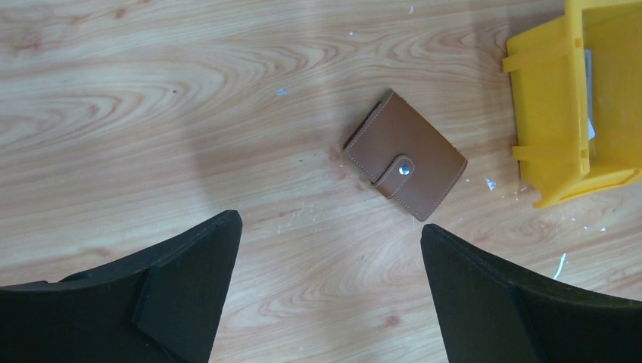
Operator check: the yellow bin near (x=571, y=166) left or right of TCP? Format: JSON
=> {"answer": "right"}
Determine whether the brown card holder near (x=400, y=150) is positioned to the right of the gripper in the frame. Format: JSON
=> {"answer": true}
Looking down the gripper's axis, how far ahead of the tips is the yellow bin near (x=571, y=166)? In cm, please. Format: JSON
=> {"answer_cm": 10.9}
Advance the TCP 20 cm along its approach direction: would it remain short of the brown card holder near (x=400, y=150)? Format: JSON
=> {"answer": false}
